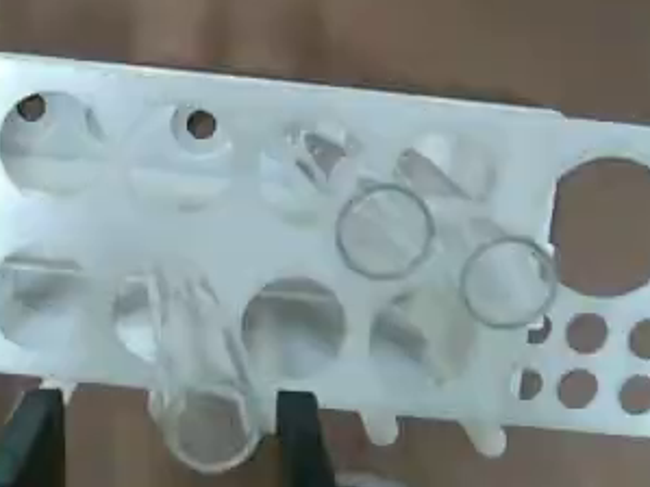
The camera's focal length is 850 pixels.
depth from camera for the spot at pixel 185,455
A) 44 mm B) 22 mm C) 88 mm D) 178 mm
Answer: D) 178 mm
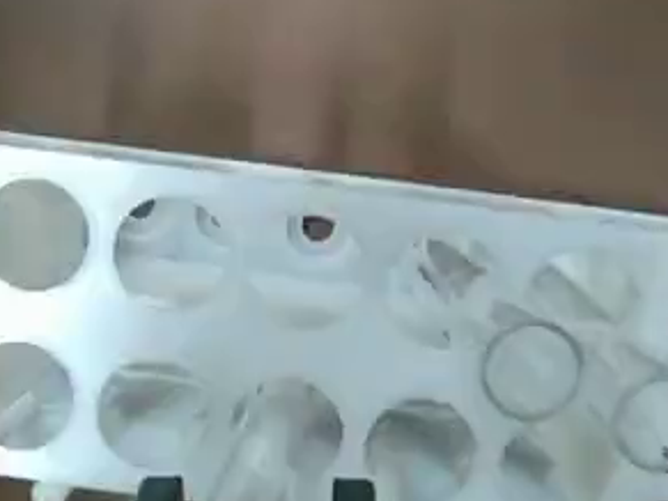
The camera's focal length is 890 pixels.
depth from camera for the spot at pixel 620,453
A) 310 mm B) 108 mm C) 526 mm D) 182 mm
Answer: D) 182 mm
